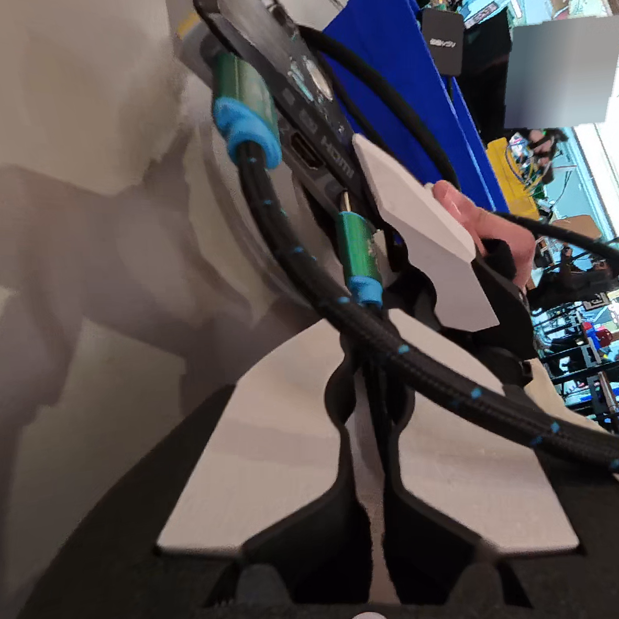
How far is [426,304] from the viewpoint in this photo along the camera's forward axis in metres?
0.198

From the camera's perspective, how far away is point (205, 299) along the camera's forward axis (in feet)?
0.648

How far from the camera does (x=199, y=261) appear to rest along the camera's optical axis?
0.205 metres

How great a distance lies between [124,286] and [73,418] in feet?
0.174

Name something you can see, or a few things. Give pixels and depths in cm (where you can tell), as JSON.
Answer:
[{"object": "switch", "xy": [264, 63], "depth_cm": 13.1}, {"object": "thin black braided cable", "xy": [376, 389]}]

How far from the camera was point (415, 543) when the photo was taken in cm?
6.5

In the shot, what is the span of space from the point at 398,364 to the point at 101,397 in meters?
0.109

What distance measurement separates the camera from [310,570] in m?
0.070

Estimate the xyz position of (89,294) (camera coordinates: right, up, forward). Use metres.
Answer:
(-0.072, 0.003, 0.157)

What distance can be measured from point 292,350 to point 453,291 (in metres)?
0.099

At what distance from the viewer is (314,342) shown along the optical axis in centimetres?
11.0

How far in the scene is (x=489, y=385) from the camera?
0.089m

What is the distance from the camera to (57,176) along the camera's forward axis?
0.169 m

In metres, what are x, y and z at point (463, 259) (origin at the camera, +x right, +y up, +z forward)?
(0.063, 0.019, 0.165)

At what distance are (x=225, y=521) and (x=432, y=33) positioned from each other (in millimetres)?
552
